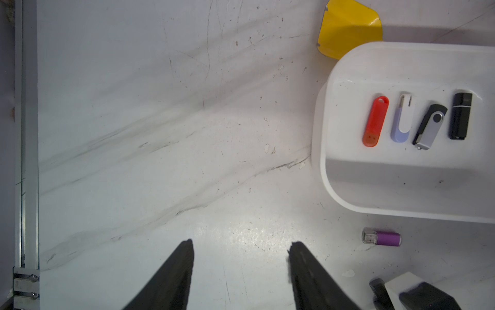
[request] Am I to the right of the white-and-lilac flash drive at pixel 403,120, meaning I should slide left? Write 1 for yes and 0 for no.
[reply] 0
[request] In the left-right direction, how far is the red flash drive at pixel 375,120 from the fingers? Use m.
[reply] 0.177 m to the right
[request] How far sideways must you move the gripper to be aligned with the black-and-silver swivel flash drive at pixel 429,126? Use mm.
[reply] 245 mm to the right
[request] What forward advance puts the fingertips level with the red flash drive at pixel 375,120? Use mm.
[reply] 164 mm
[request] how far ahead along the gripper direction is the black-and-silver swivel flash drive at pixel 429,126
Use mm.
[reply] 156 mm
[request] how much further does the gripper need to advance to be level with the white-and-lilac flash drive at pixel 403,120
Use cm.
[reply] 16.0 cm
